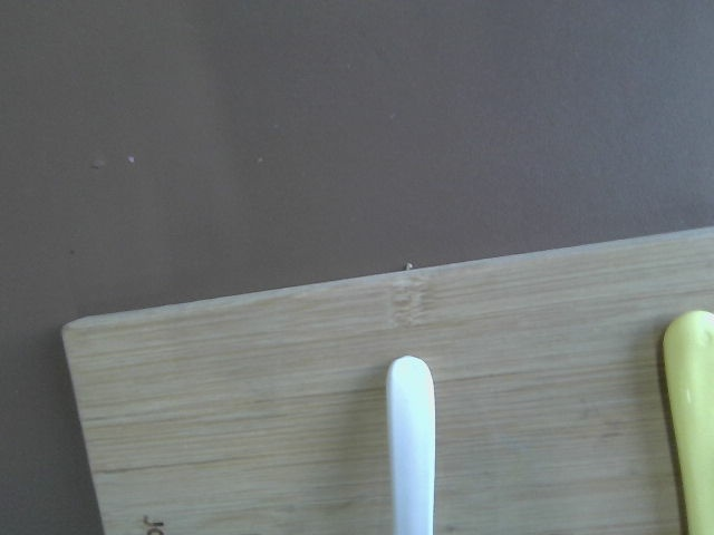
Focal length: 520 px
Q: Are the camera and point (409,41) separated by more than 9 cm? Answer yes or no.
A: Yes.
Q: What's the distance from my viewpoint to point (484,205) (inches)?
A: Point (484,205) sits about 8.0 in away.
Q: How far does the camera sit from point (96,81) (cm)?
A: Approximately 21.6 cm.
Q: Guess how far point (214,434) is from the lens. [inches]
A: I'd estimate 8.1 in.
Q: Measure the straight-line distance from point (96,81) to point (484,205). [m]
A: Around 0.168 m, point to point.
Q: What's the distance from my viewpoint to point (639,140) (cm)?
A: Somewhere near 19.4 cm.
